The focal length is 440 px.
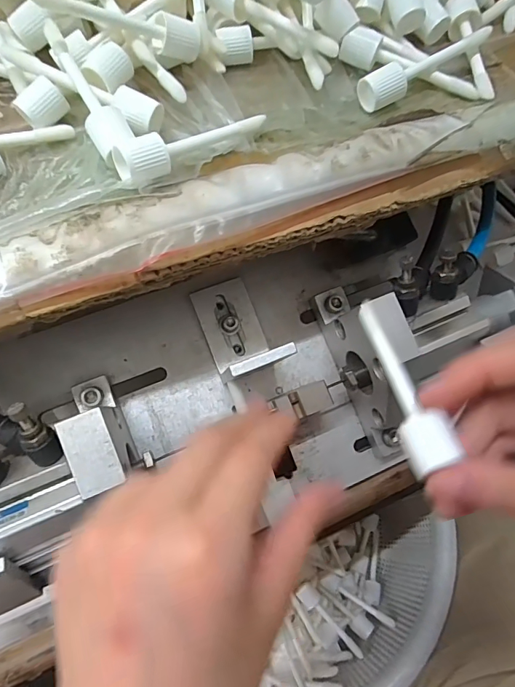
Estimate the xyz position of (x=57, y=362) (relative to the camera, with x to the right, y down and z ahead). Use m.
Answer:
(-0.121, 0.011, 0.263)

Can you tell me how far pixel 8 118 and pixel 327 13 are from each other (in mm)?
182

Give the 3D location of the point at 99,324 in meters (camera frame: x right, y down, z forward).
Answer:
(-0.098, -0.012, 0.271)

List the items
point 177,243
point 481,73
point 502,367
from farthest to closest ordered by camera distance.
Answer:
point 481,73 > point 177,243 > point 502,367

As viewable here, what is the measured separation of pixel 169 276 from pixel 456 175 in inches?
6.08

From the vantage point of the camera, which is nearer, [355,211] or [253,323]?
[355,211]

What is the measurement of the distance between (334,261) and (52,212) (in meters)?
0.18

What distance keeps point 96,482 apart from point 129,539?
0.224 ft

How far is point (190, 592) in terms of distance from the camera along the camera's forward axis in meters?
0.12

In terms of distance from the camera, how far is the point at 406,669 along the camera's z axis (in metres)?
0.39

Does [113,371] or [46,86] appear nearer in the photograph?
[46,86]

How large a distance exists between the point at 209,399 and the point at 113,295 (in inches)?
4.02

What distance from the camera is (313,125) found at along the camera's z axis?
0.787 ft

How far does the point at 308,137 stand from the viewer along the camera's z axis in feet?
0.77

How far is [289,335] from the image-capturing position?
11.23 inches

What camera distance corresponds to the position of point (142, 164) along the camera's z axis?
191 millimetres

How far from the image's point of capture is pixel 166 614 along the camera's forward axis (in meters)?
0.12

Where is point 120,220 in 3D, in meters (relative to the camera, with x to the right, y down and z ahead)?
(-0.059, -0.053, 0.186)

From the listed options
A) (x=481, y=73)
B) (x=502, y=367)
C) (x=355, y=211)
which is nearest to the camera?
(x=502, y=367)

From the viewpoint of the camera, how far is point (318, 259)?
0.30 metres

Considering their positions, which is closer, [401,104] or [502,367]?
[502,367]

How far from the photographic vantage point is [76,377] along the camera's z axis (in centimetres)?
26.2

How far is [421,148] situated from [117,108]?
0.481 ft
